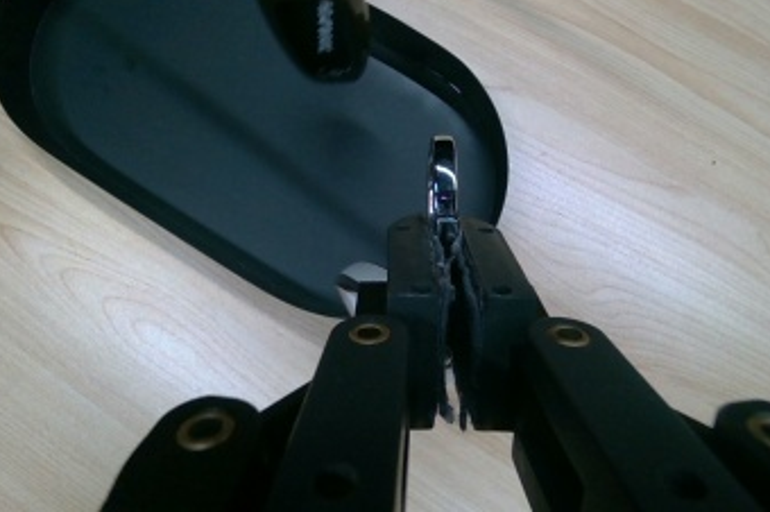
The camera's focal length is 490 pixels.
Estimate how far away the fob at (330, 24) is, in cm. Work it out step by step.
Real size ≈ 3.7 cm
Edge pixels: (272, 24), (368, 24)
Apparent size = 368 − 272 = 96 px
Depth = focal length × real size / apparent size = 490 × 3.7 / 96 = 18.9 cm
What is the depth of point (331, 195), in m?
0.274
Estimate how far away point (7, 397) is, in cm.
26.3
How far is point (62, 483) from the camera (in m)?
0.256
